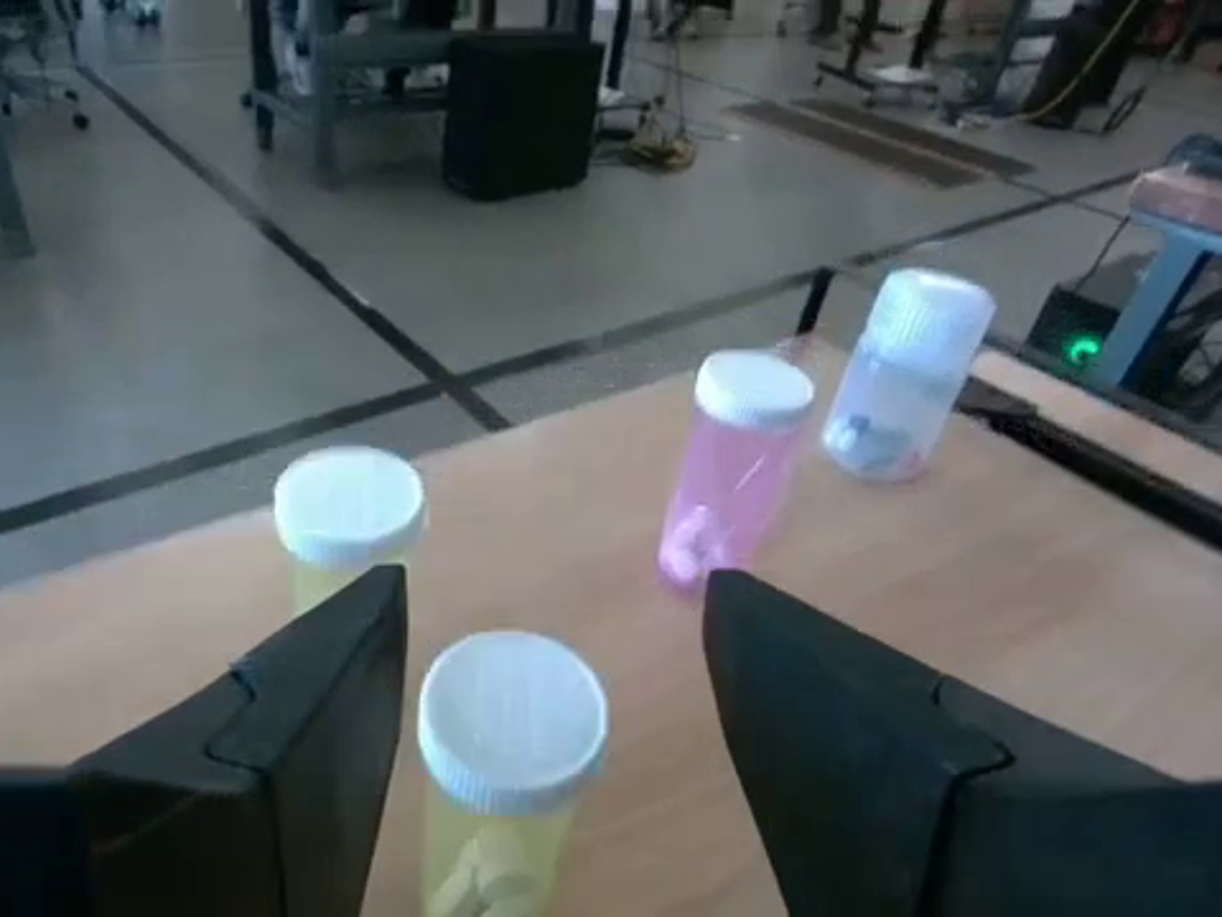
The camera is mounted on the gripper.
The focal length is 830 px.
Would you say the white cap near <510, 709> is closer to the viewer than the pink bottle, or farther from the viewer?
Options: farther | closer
closer
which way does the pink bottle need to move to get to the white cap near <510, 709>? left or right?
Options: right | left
left
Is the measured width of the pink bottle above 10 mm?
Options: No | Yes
Yes
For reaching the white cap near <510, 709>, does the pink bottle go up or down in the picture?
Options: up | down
down
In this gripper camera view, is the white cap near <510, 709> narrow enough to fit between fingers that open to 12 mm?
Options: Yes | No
No
